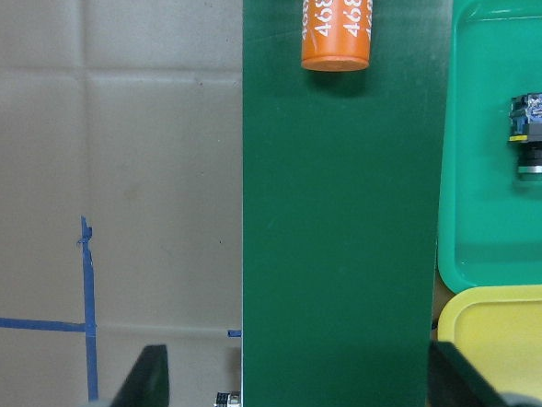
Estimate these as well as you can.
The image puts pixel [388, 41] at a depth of 299 mm.
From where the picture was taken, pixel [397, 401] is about 342 mm away.
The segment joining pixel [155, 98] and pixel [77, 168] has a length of 101 mm.
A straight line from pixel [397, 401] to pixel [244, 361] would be 127 mm long.
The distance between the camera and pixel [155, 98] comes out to 386 mm.
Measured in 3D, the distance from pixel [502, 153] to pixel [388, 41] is 161 mm.
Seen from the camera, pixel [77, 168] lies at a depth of 400 mm.
